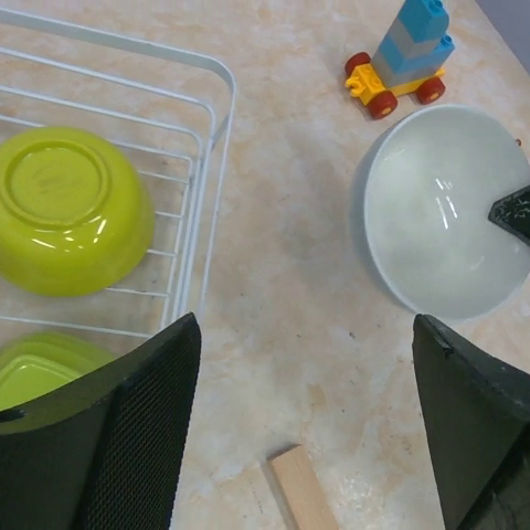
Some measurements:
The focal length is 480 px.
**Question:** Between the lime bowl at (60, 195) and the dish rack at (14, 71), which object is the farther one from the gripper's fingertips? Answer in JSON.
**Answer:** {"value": "dish rack"}

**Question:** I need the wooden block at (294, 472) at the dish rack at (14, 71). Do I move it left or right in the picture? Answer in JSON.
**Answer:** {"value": "left"}

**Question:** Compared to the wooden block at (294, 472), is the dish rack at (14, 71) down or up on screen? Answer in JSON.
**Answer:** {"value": "up"}

